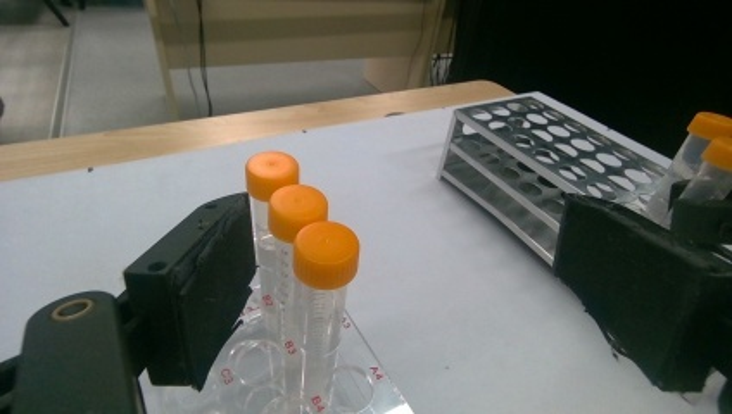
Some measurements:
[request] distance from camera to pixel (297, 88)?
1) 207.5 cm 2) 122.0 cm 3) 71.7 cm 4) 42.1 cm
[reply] 1)
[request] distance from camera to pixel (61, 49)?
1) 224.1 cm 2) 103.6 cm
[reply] 1)
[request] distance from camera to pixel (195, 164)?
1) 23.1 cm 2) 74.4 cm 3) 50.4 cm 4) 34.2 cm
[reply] 4)
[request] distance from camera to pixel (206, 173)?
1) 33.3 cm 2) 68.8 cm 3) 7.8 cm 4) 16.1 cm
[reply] 1)
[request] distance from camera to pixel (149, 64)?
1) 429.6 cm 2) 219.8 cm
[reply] 2)
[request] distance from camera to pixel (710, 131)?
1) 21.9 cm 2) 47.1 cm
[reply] 1)
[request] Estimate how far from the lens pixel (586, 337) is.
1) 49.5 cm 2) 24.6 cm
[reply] 2)
